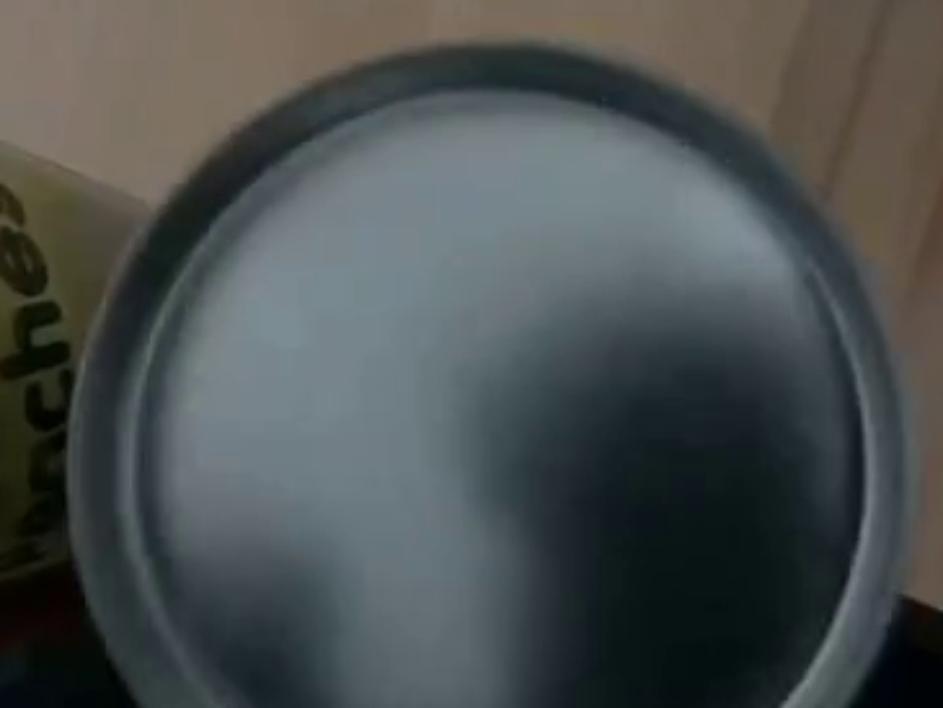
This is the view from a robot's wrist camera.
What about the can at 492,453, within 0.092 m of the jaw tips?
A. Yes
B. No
A.
